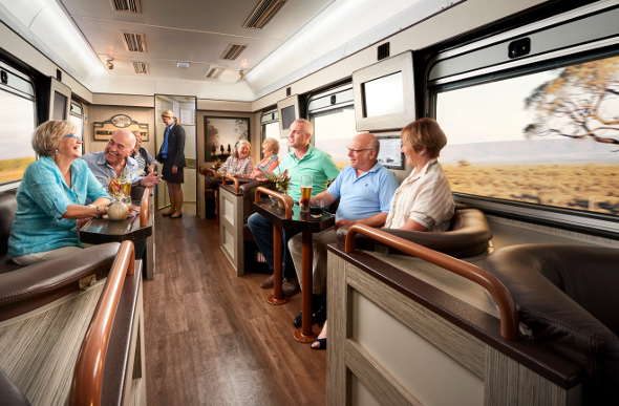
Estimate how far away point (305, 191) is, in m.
2.741
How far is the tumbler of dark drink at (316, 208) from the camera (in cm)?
261.7
